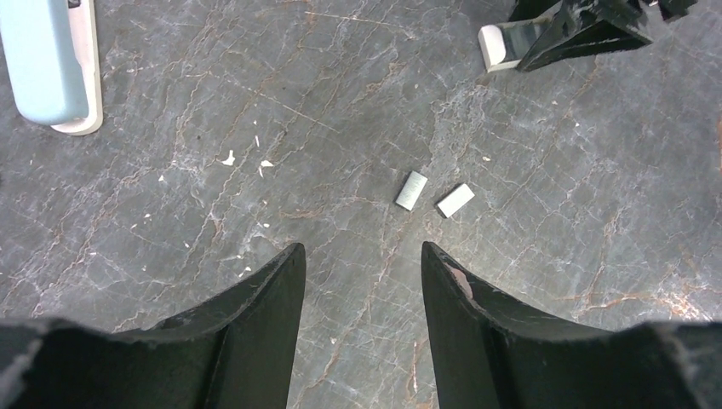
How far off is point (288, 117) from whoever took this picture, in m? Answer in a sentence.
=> Its depth is about 0.259 meters.
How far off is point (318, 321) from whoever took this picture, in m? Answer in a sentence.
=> Its depth is about 0.247 meters.
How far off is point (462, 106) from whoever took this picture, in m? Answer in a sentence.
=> Its depth is about 0.274 meters.
